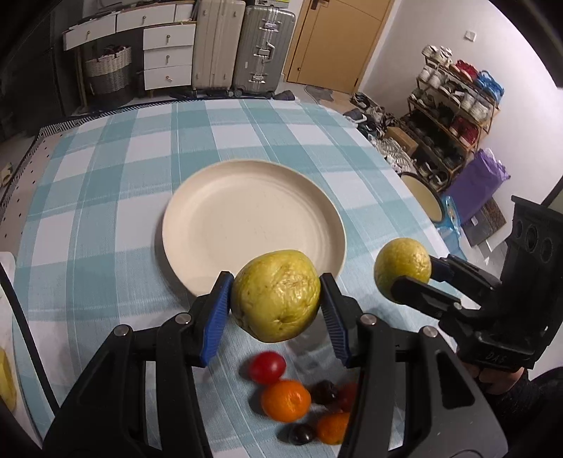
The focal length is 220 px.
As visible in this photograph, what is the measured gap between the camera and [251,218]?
253mm

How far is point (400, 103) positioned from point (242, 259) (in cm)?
228.6

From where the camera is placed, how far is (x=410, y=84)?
1482 mm

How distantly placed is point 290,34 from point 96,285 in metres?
1.641

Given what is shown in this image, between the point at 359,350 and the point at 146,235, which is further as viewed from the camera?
the point at 146,235

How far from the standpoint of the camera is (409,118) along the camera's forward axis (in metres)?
1.419

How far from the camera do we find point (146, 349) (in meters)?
0.060

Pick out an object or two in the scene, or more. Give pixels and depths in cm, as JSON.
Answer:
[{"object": "checked tablecloth", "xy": [106, 197], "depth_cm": 22.4}, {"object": "cream plate", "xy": [246, 211], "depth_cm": 25.8}]

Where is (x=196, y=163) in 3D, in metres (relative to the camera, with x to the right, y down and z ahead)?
(-0.116, -0.083, 0.294)

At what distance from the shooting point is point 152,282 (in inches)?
7.33

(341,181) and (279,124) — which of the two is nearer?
(341,181)

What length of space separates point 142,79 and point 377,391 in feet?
5.806

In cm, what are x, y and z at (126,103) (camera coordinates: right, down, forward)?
(-109.6, -85.6, 113.8)

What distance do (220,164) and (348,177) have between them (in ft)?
0.705

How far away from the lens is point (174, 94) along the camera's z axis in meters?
1.264

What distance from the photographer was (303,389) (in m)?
0.136

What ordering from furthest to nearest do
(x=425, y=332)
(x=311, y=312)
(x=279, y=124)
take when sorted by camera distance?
1. (x=279, y=124)
2. (x=311, y=312)
3. (x=425, y=332)

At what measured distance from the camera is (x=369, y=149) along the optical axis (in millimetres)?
441
